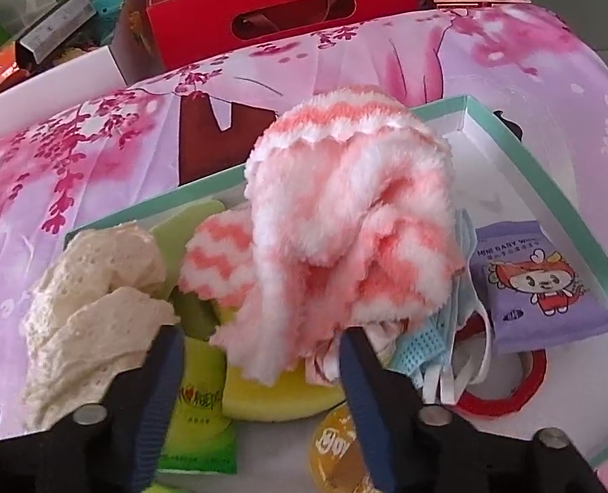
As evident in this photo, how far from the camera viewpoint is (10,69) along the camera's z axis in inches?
13.99

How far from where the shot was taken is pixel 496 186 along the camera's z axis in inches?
9.92

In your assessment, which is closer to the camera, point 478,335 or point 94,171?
point 478,335

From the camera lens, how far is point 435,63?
0.33m

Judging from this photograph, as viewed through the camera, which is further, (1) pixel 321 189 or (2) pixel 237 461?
(2) pixel 237 461

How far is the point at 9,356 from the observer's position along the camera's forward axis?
228 millimetres

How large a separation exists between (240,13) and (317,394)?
16.97 inches

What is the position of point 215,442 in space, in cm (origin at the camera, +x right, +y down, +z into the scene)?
(-3.8, 8.9, 17.0)

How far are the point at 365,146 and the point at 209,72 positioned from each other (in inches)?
11.33

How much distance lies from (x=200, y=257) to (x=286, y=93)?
0.643 ft

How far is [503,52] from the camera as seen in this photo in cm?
33.2

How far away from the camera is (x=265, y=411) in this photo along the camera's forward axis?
169 millimetres

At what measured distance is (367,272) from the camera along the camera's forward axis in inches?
5.56

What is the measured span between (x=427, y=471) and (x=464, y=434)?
0.01 meters

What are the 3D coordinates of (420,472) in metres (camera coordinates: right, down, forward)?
(0.022, 0.041, 0.067)

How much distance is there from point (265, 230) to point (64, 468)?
0.327 ft

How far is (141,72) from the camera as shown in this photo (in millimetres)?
461

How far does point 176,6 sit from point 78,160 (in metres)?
0.22

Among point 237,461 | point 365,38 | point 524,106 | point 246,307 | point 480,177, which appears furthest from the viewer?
point 365,38

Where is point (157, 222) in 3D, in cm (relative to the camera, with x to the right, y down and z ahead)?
(-9.6, -1.5, 26.2)

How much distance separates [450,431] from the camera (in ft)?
0.24

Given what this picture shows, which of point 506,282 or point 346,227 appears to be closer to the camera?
point 346,227

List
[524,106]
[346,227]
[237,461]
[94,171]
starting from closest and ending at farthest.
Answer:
[346,227]
[237,461]
[524,106]
[94,171]
